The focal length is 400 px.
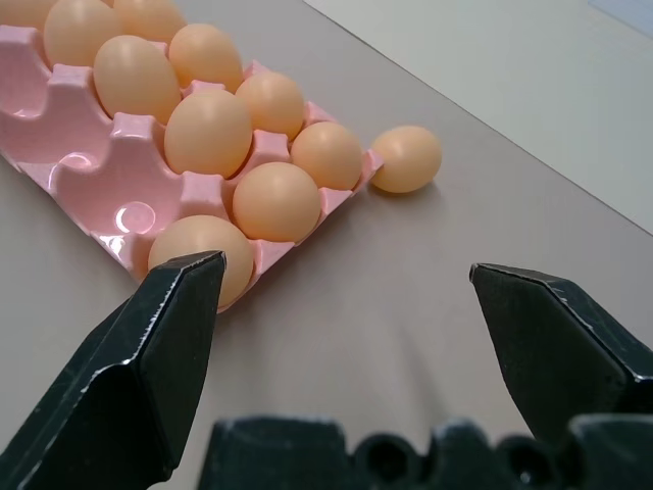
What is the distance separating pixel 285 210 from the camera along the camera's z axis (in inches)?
7.03

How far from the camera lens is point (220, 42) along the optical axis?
0.230 metres

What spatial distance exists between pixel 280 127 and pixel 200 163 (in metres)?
0.051

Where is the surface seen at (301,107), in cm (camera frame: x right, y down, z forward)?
(-1.1, -7.6, 22.4)

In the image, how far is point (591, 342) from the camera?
0.062 meters

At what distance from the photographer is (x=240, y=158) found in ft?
0.653

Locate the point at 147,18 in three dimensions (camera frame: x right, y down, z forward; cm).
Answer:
(-10.0, -13.0, 23.1)

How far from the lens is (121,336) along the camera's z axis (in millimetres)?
60

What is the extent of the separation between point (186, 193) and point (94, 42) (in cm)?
10.5

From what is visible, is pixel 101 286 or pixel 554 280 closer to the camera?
pixel 554 280

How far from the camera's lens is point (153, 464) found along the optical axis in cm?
6.3

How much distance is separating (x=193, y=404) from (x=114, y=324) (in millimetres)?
24

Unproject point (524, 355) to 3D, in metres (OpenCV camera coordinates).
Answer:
(0.040, 0.022, 0.079)

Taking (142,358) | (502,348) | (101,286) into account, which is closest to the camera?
(142,358)

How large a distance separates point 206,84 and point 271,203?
0.290 ft

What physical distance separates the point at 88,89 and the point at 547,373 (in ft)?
0.710

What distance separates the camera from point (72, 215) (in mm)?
164

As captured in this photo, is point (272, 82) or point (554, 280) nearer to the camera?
point (554, 280)

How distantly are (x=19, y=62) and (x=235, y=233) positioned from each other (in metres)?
0.153

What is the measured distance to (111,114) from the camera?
196mm

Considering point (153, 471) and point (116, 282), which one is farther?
point (116, 282)

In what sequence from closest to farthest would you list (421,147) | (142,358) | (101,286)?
(142,358) → (101,286) → (421,147)

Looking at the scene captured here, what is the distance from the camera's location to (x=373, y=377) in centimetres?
17.4
